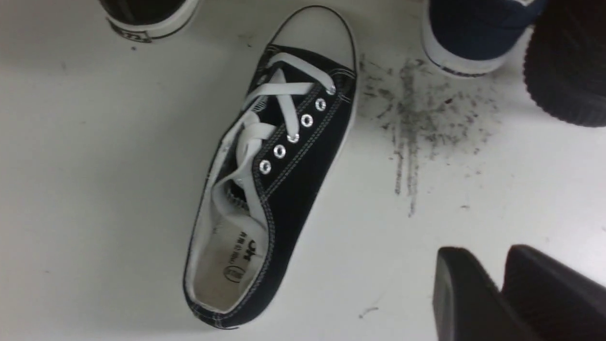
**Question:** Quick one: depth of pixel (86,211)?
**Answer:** 14.0in

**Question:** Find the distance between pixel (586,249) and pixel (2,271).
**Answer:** 18.6in

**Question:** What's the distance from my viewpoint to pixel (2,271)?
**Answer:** 13.4in

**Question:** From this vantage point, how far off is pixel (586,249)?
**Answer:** 14.4in

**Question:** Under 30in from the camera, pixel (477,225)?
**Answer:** yes

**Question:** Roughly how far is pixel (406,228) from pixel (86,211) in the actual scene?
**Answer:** 10.3in

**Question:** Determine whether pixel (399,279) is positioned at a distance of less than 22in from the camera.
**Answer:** yes

